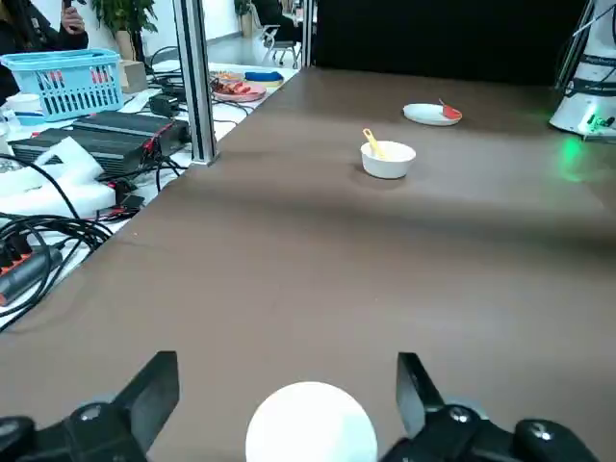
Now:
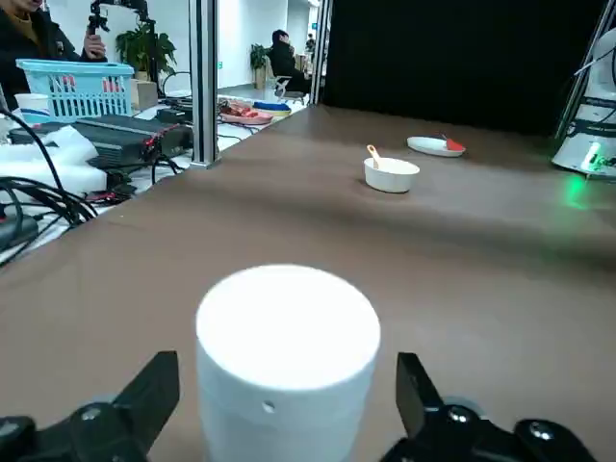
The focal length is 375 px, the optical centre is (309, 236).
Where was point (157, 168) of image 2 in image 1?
[160, 174]
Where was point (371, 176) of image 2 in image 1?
[368, 164]
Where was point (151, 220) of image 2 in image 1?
[164, 236]
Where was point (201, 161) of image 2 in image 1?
[201, 158]
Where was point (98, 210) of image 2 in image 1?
[112, 228]
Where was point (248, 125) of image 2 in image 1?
[242, 103]
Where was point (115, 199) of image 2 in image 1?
[126, 214]
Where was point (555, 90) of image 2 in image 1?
[557, 37]
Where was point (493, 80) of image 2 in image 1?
[491, 30]
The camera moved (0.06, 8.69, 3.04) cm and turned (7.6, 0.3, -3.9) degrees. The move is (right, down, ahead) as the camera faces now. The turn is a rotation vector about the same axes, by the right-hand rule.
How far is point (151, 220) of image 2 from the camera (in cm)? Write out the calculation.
Match in image 1: (164, 236)
Lens distortion: small
Without the rotation = (164, 236) rotated by (-7.6, -0.3, 3.9) degrees = (159, 276)
Parallax in y = 276 - 220 = 56 px
Pixels from centre = 276 - 236 = 40 px
Depth = (focal length * move down - pixels from centre * move ahead) / parallax = (375 * 8.69 - 40 * 3.04) / 56 = (3258.75 - 121.6) / 56 = 3137.15 / 56 = 56.0 cm
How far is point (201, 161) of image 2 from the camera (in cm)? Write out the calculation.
Match in image 1: (201, 158)
Lens distortion: small
Without the rotation = (201, 158) rotated by (-7.6, -0.3, 3.9) degrees = (205, 202)
Parallax in y = 202 - 161 = 41 px
Pixels from centre = 202 - 236 = -34 px
Depth = (focal length * move down - pixels from centre * move ahead) / parallax = (375 * 8.69 - (-34) * 3.04) / 41 = (3258.75 - (-103.36)) / 41 = 3362.11 / 41 = 82.0 cm
